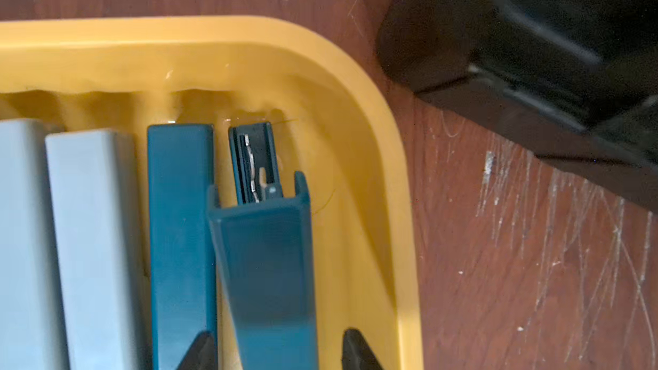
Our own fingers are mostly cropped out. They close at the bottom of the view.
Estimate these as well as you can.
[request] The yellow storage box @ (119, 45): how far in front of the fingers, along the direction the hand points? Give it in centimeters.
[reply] 5.1 centimeters
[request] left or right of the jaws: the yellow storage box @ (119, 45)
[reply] left
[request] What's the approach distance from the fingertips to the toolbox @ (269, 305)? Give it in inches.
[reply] 0.9 inches
